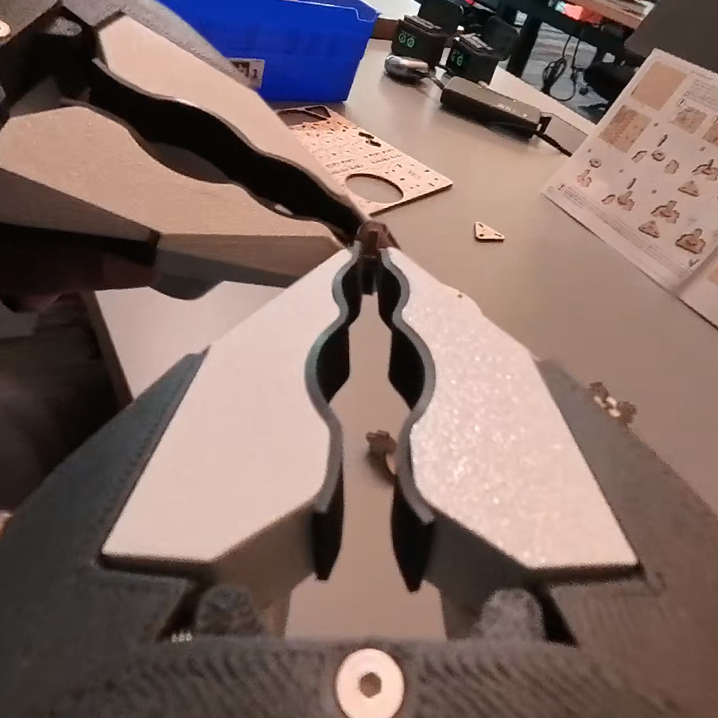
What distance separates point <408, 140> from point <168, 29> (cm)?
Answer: 47.4cm
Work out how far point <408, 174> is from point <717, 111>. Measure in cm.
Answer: 27.5cm
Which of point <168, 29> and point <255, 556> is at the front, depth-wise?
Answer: Point <255, 556>
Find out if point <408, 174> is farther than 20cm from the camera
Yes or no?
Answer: Yes
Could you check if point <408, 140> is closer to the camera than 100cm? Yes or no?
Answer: Yes
